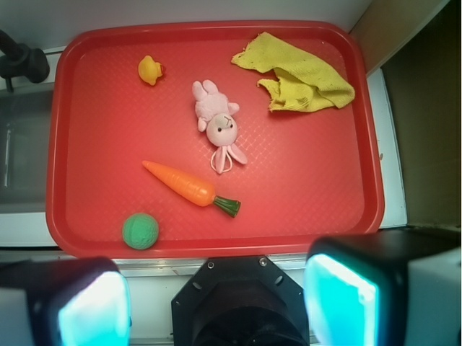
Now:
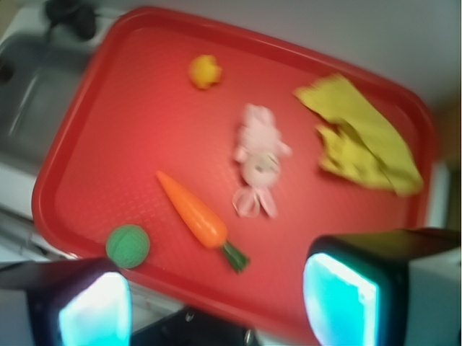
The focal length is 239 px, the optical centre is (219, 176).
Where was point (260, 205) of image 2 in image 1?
[232, 158]
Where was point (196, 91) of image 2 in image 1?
[150, 88]
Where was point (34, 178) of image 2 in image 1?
[42, 211]
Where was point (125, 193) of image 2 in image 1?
[122, 192]
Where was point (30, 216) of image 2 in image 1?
[52, 243]
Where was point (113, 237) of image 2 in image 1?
[126, 226]
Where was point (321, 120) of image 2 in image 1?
[259, 74]
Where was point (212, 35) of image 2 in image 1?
[144, 38]
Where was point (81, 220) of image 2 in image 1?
[96, 227]
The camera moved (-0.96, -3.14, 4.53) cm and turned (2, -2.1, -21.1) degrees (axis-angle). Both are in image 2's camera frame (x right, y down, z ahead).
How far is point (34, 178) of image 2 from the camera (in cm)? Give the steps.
In image 1: (42, 211)
Lens distortion: too large to triangulate
Estimated depth ~ 25.7 cm
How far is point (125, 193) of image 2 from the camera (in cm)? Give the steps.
In image 1: (122, 192)
Lens distortion: small
Corrected for the turn = (122, 192) rotated by (-2, 2.1, 21.1) degrees = (131, 166)
Parallax in y = 166 - 193 = -27 px
Pixels from centre = 166 - 176 = -10 px
Depth = (focal length * move down - pixels from centre * move ahead) / parallax = (239 * (-3.14) - (-10) * 4.53) / (-27) = (-750.46 - (-45.3)) / (-27) = -705.16 / (-27) = 26.1 cm
